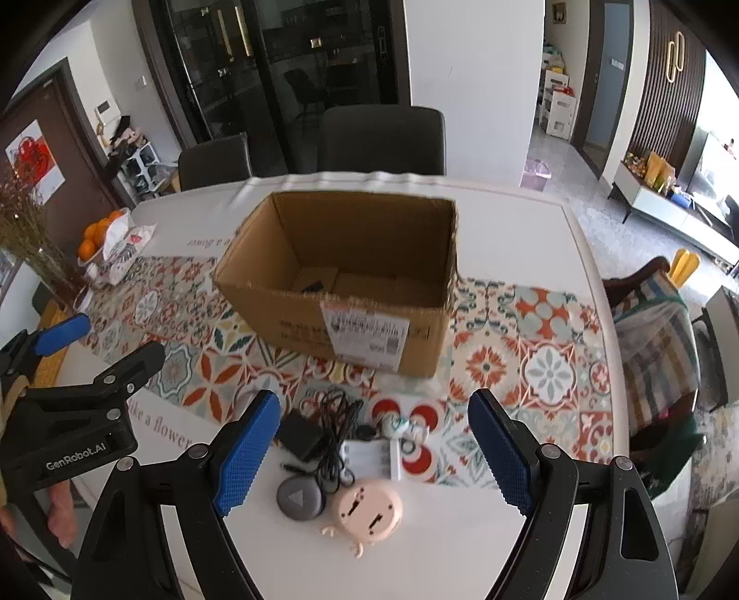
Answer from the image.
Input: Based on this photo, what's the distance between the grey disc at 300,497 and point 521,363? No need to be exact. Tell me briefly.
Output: Somewhere around 303 mm.
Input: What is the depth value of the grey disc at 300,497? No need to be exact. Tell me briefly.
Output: The camera is 244 mm from the grey disc at 300,497.
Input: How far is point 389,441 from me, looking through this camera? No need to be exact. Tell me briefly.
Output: 287 mm.
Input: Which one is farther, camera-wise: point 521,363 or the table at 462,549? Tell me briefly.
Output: Probably point 521,363.
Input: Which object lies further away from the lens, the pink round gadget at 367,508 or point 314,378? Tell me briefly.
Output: Farther: point 314,378
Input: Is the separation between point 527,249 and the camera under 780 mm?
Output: yes
